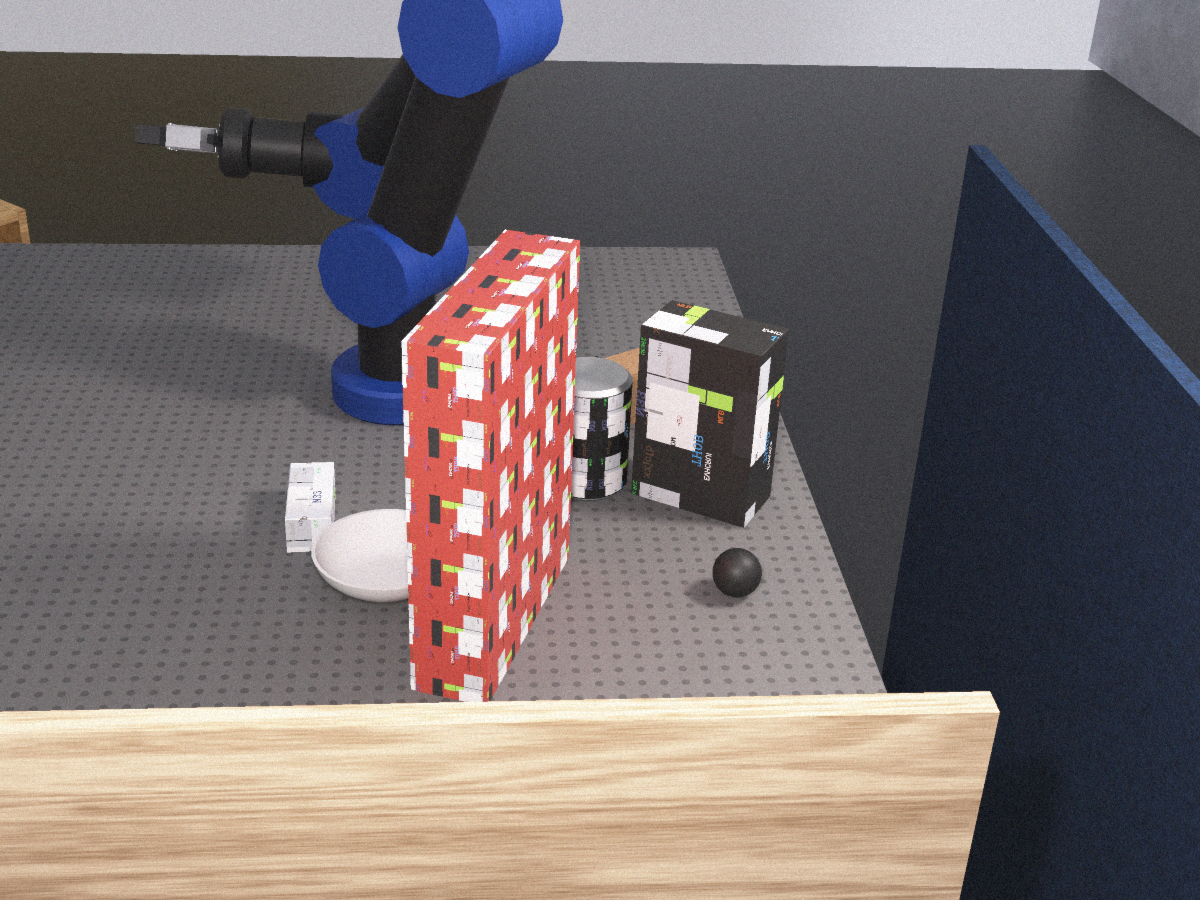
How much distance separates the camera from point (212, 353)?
1580 mm

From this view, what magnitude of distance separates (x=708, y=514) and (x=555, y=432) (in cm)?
23.0

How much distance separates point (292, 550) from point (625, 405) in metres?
0.31

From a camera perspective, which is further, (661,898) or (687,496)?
(687,496)

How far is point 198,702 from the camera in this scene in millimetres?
1099

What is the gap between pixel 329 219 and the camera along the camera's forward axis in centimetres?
430.2

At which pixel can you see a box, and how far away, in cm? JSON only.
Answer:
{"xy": [707, 411], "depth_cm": 129.5}

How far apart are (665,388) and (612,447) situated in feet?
0.24

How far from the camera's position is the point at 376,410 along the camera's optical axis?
145.3 centimetres

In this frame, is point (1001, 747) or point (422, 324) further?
point (1001, 747)

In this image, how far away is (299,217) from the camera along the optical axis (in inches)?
169.52

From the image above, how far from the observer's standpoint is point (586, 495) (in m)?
1.35

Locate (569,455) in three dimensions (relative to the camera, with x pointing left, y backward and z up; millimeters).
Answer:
(24, -1220, -4)

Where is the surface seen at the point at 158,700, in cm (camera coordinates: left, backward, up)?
(31.6, -110.0, -17.9)

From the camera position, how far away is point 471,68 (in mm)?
1252

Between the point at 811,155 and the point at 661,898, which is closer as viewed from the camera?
the point at 661,898

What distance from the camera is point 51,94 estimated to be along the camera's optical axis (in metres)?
5.18

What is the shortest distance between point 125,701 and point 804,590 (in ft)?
1.75
